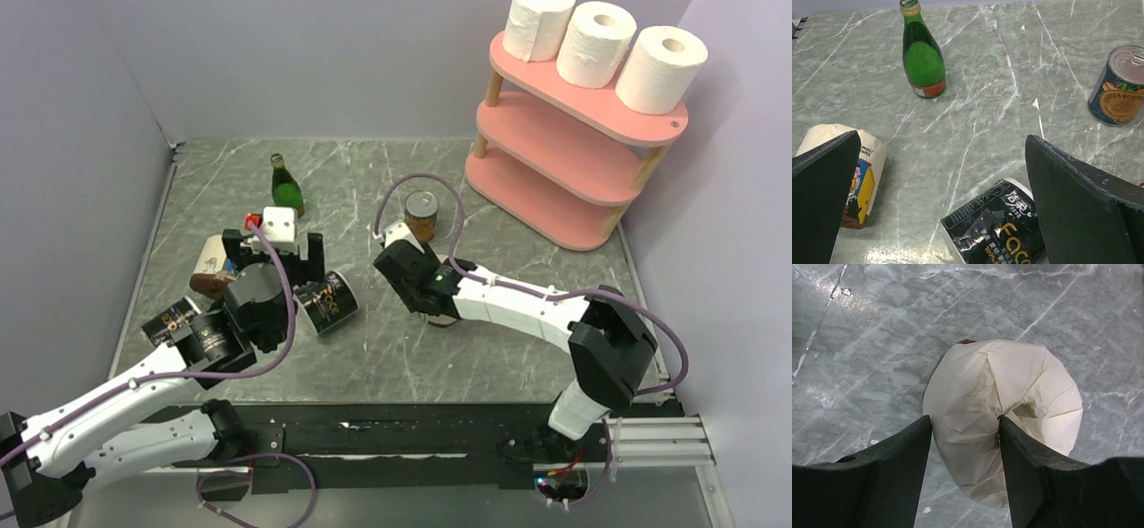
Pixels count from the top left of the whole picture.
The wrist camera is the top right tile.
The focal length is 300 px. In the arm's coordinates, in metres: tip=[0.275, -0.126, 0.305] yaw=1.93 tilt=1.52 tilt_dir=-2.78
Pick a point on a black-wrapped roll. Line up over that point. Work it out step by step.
Black-wrapped roll: pixel (1003, 240)
Where the gripper would land: (956, 236)
Offset right in the image ≈ 0.049 m
Offset up in the image ≈ -0.004 m
Image right, in the arm's axes = (cos(yaw), sin(yaw)) = (cos(1.93), sin(1.93)) = (-0.352, 0.936)
Image up, in the arm's axes = (-sin(yaw), cos(yaw)) = (-0.936, -0.352)
Move = offset right × image right + offset up × image up = 0.049 × (-0.352, 0.936) + (-0.004) × (-0.936, -0.352) = (-0.014, 0.047) m
New position = tip + move = (0.275, -0.126) + (-0.014, 0.047) = (0.261, -0.079) m
Distance to move = √((-0.014)² + 0.047²) = 0.049 m
Lined up already (within 0.02 m)? 0.049 ≥ 0.02, so no
